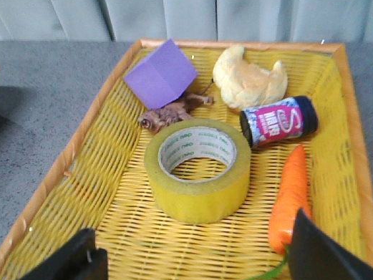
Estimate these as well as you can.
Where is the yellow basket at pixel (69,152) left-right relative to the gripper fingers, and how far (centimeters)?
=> Left 13.2 cm
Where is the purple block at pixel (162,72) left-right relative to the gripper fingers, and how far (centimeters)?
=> Left 3.7 cm
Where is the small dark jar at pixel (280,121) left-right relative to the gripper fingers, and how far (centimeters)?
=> Right 9.8 cm
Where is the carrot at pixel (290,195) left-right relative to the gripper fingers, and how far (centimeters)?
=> Right 9.3 cm
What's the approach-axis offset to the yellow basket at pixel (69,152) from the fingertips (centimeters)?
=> 25.6 cm
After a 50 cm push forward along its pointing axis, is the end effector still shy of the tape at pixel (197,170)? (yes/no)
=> No
